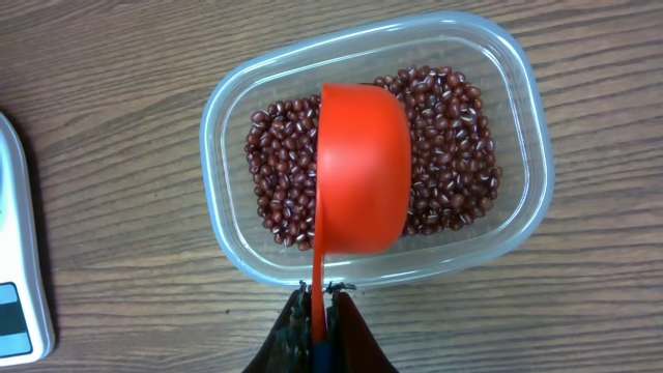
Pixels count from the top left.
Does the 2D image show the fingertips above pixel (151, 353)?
yes
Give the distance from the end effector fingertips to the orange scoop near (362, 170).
approx 0.040 metres
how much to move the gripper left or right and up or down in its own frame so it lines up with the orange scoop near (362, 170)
right by 0.009 metres, up by 0.036 metres
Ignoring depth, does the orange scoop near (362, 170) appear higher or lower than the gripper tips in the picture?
higher
